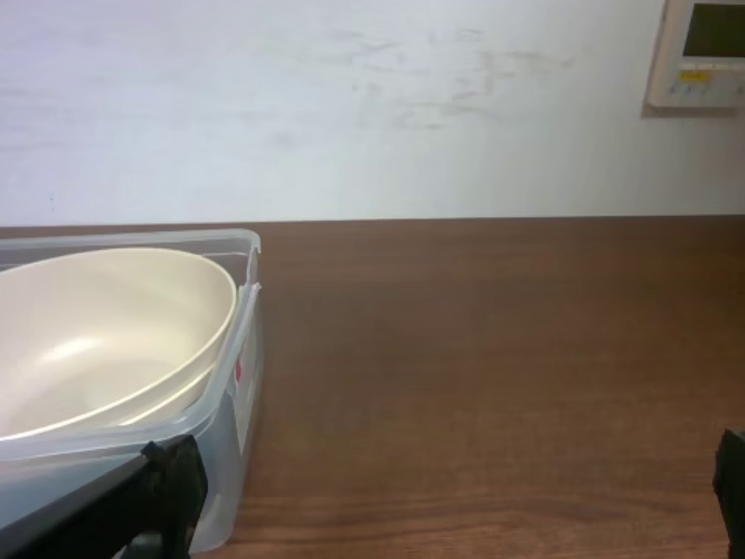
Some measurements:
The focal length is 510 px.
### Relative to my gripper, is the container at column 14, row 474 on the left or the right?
The answer is left.

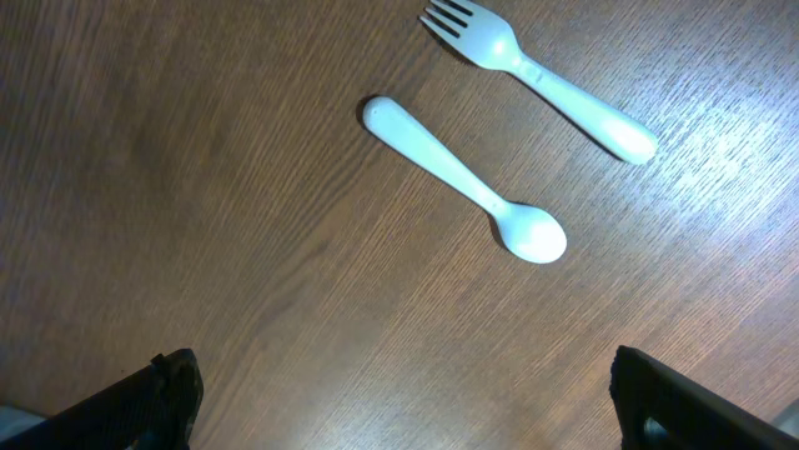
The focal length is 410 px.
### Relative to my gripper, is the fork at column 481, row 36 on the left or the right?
The answer is right.

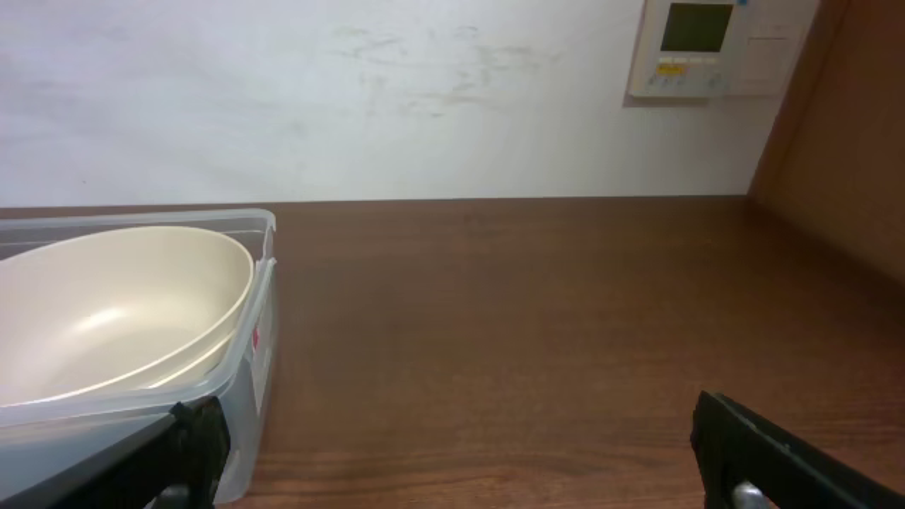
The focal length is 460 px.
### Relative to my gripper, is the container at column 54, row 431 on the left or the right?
The answer is left.

